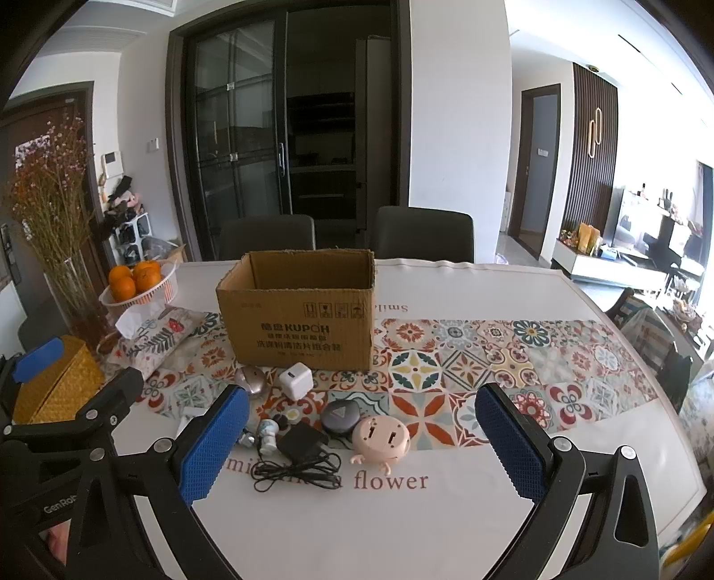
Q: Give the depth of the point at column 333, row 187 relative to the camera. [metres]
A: 2.73
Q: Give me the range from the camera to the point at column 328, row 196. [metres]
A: 2.78
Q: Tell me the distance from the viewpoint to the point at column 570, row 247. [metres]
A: 2.01
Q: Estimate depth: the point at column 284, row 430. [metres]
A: 0.34
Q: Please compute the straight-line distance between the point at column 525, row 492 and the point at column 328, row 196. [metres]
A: 3.03
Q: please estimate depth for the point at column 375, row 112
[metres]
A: 1.39
